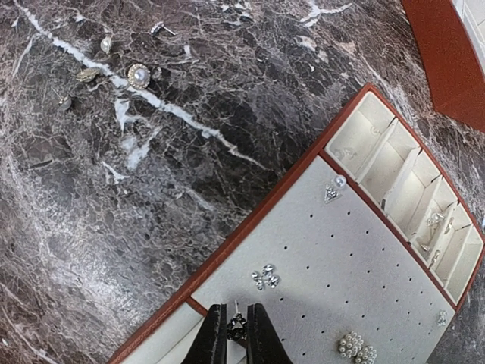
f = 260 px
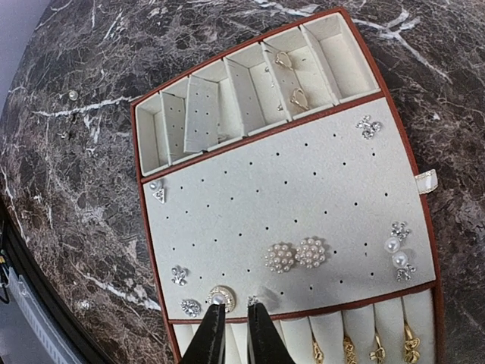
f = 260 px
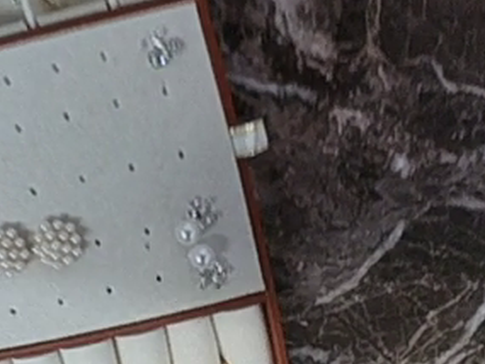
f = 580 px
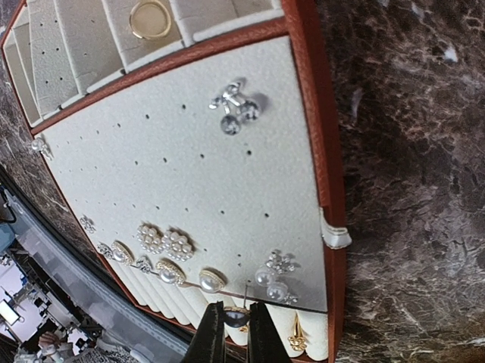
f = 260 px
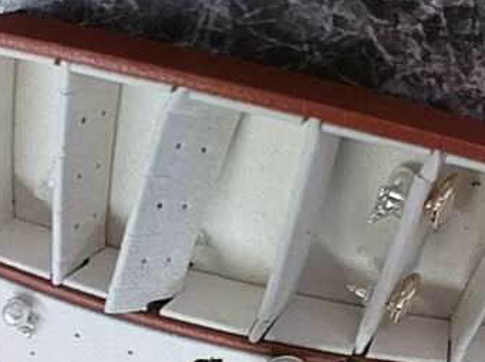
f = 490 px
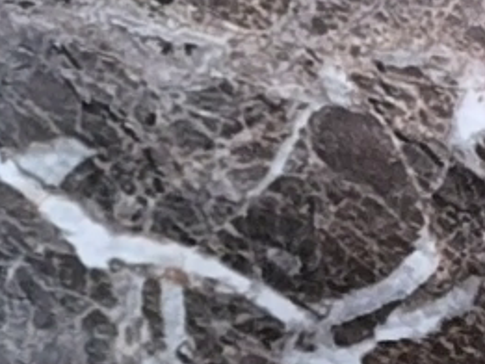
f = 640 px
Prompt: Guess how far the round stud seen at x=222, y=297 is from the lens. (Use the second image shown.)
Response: About 4.9in

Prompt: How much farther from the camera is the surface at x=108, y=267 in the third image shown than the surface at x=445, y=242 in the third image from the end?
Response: 3.6in

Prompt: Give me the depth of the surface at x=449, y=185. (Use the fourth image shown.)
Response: About 2.5in

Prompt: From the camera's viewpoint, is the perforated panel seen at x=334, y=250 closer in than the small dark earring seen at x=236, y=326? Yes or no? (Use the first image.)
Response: No

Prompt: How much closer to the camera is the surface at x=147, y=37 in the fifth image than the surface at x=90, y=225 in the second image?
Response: 4.3in

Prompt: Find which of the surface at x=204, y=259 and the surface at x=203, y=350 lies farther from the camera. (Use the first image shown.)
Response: The surface at x=204, y=259

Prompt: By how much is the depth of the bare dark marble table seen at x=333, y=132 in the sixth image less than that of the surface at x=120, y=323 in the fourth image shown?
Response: 11.3in

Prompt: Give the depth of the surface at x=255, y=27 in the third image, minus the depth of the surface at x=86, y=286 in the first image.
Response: 3.1in

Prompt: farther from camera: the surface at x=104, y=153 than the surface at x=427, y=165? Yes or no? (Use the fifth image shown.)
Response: Yes

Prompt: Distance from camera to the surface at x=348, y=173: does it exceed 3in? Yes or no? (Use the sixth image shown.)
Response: Yes

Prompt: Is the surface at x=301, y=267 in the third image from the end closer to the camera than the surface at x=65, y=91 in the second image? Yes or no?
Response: Yes

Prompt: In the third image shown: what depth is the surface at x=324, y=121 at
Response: About 7.8in

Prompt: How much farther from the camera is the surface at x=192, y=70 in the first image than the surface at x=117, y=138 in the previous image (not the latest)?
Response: 1.2in

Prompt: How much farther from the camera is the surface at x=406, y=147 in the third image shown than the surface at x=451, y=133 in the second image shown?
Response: 3.9in

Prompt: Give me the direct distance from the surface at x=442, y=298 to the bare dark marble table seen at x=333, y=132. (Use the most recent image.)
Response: About 1.3in

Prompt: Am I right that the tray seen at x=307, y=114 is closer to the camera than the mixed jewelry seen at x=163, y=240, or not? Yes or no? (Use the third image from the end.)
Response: Yes

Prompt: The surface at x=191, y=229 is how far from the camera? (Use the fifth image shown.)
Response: About 4.4in

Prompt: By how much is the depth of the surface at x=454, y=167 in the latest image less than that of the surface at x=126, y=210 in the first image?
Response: 0.8in

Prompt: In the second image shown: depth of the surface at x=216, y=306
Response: About 3.4in

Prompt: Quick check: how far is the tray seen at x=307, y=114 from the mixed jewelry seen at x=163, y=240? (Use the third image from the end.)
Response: About 2.8in

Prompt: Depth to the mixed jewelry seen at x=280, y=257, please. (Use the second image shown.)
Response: About 4.5in

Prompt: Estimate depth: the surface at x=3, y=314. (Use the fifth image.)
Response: About 4.3in

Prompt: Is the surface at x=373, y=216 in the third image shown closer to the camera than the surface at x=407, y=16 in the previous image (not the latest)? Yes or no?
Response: No

